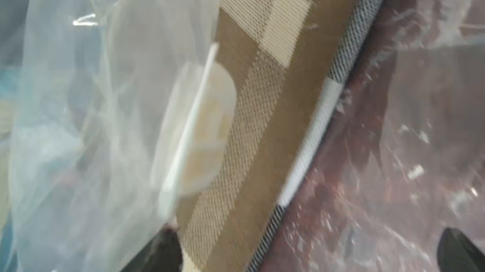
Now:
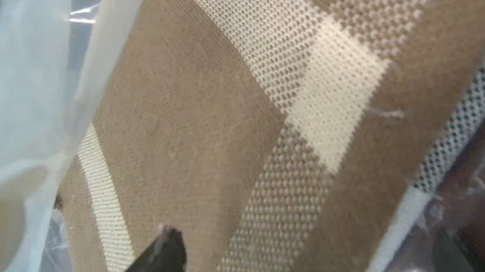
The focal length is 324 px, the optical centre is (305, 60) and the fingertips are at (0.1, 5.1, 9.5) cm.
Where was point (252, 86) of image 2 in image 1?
[238, 32]
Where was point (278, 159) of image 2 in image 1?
[256, 69]
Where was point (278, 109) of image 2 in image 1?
[255, 40]
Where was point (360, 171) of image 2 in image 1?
[300, 61]
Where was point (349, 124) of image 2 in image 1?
[294, 38]
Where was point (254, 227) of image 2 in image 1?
[243, 113]
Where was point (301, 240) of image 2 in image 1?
[271, 110]
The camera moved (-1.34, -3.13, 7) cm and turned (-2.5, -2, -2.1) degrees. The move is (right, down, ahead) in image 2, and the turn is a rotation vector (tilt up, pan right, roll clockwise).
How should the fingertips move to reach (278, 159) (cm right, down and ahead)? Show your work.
Match in image 1: (256, 69)
Lens distortion: small
Without the rotation = (256, 69) rotated by (2.5, 2, 2.1) degrees = (267, 53)
Disparity in y = 53 - 159 = -106 px
Pixels from centre = 53 - 60 = -7 px
Depth = (focal length * move down - pixels from centre * move ahead) / disparity = (324 * (-3.13) - (-7) * 7) / (-106) = (-1014.12 - (-49)) / (-106) = -965.12 / (-106) = 9.1 cm
Right of the camera ≈ -0.8 cm
Down from the camera ≈ 2.6 cm
Offset = (right, down, depth) - fingertips = (-0.8, 2.6, 9.1) - (0.1, 5.1, 9.5) = (-0.9, -2.5, -0.4) cm
Between the fingers? no
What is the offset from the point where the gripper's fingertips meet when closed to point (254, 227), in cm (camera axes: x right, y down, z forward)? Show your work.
Match in image 1: (243, 113)
Lens distortion: small
Without the rotation = (243, 113) rotated by (2.5, 2, 2.1) degrees = (253, 96)
Disparity in y = 96 - 227 = -131 px
Pixels from centre = 96 - 60 = 36 px
Depth = (focal length * move down - pixels from centre * move ahead) / disparity = (324 * (-3.13) - 36 * 7) / (-131) = (-1014.12 - 252) / (-131) = -1266.12 / (-131) = 9.7 cm
Right of the camera ≈ -1.5 cm
Down from the camera ≈ 4.6 cm
Offset = (right, down, depth) - fingertips = (-1.5, 4.6, 9.7) - (0.1, 5.1, 9.5) = (-1.6, -0.5, 0.2) cm
Between the fingers? yes
